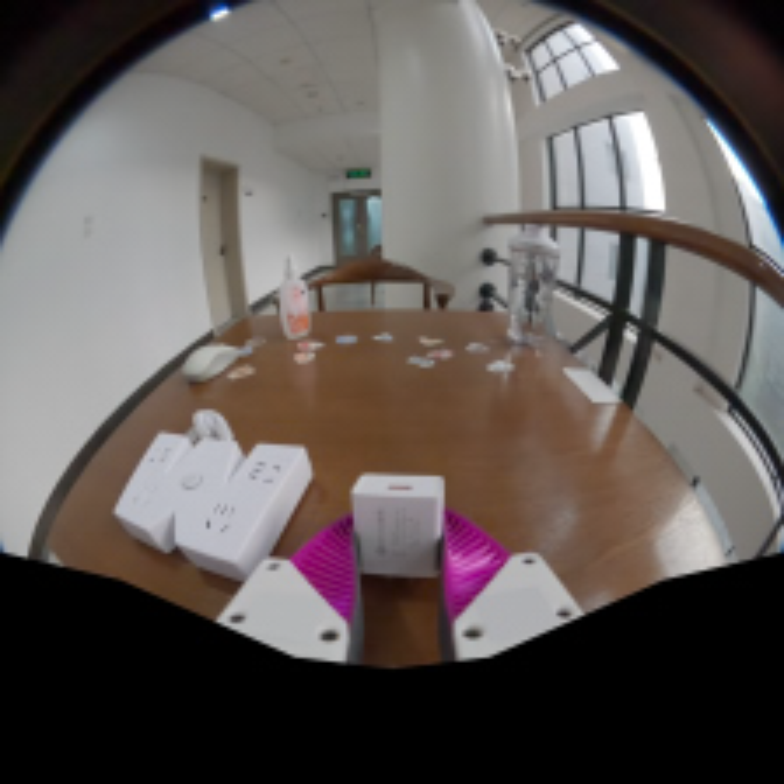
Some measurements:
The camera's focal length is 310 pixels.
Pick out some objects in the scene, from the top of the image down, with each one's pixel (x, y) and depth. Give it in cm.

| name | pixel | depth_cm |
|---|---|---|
| clear plastic bottle | [533, 253] | 39.2 |
| brown wooden chair | [372, 271] | 112.2 |
| white glue bottle | [295, 320] | 50.8 |
| white computer mouse | [208, 362] | 39.0 |
| white card | [589, 383] | 37.7 |
| white power strip | [176, 470] | 19.3 |
| white power strip | [239, 526] | 15.6 |
| white power strip | [523, 600] | 6.9 |
| white power strip | [278, 607] | 6.9 |

